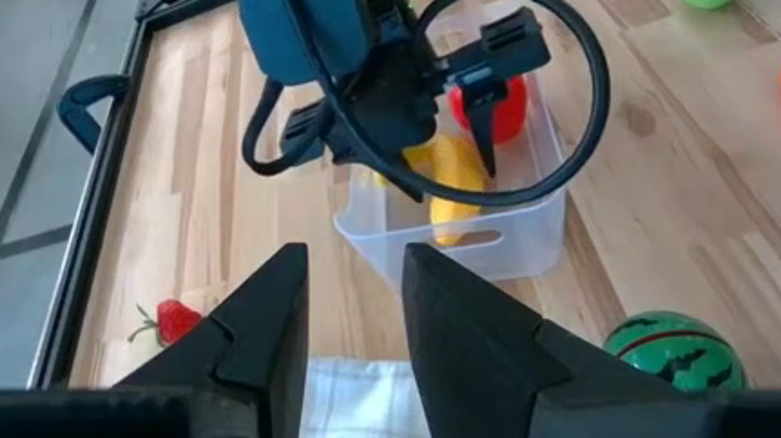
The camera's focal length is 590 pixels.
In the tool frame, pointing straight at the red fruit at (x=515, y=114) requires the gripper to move down.
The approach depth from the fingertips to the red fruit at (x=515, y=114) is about 0.332 meters.
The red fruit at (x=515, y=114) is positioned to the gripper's right.
